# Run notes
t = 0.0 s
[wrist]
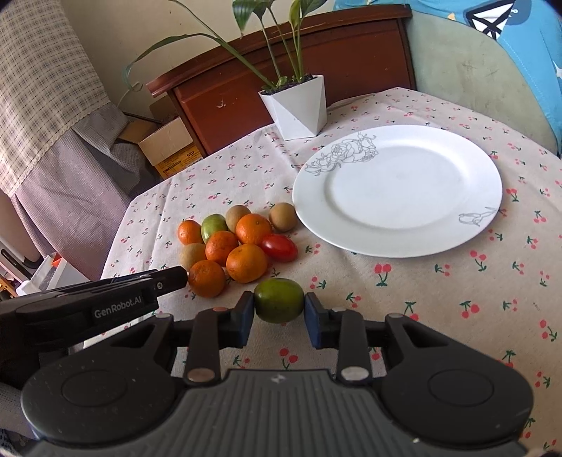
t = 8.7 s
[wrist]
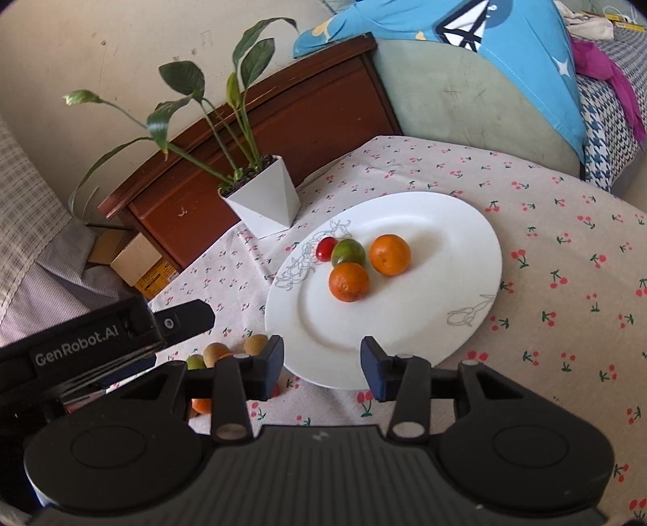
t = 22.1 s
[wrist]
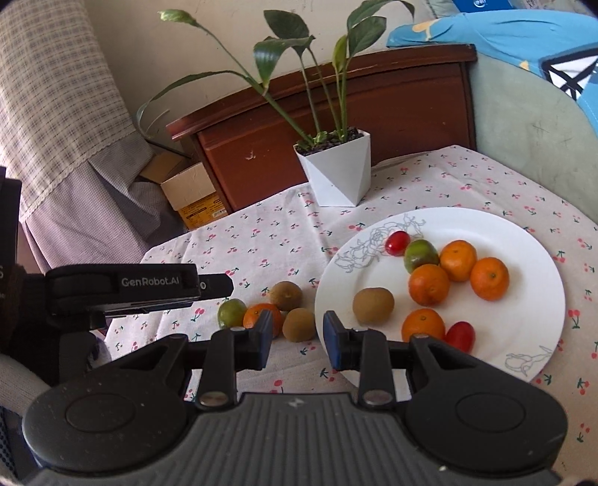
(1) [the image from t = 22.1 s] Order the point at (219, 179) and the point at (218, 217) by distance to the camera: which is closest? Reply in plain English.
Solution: In the depth comparison of the point at (219, 179) and the point at (218, 217), the closer one is the point at (219, 179).
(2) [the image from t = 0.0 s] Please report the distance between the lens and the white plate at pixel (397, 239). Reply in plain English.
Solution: In camera coordinates, the white plate at pixel (397, 239) has a depth of 17.5 cm.
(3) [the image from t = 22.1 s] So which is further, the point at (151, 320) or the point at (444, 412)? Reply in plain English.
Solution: Of the point at (151, 320) and the point at (444, 412), the more remote from the camera is the point at (151, 320).
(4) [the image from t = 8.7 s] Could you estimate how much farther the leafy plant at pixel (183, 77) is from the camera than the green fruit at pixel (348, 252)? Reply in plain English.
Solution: The leafy plant at pixel (183, 77) is more remote from the camera than the green fruit at pixel (348, 252) by 7.6 cm.
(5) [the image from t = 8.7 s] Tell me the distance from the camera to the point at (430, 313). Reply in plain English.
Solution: The estimated depth of the point at (430, 313) from the camera is 19.7 cm.
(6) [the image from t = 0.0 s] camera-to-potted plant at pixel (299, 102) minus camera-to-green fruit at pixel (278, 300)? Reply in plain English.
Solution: The potted plant at pixel (299, 102) sits deeper in the scene than the green fruit at pixel (278, 300), by 19.8 cm.
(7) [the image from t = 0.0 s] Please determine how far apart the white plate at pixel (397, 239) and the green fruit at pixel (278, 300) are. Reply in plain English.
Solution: Taking depth into account, the white plate at pixel (397, 239) and the green fruit at pixel (278, 300) are 9.9 cm apart.
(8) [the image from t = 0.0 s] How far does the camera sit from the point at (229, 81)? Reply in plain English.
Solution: Looking through the camera, the point at (229, 81) is about 37.2 cm away.
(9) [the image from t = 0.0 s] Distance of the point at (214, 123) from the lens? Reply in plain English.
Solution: In camera coordinates, the point at (214, 123) has a depth of 41.8 cm.
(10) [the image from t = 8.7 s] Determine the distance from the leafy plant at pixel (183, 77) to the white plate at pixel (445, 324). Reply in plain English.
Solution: As the crow flies, the leafy plant at pixel (183, 77) to the white plate at pixel (445, 324) is 43.2 cm.
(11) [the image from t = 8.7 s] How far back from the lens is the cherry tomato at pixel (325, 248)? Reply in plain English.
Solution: From the lens, the cherry tomato at pixel (325, 248) is about 28.4 cm away.
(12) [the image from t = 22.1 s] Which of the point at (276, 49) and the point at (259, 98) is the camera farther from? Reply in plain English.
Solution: Comparing how far the point at (276, 49) and the point at (259, 98) are from the camera, the farther is the point at (259, 98).
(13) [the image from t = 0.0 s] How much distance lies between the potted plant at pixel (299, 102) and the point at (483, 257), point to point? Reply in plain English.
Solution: Measured in 3D, the distance from the potted plant at pixel (299, 102) to the point at (483, 257) is 30.0 cm.
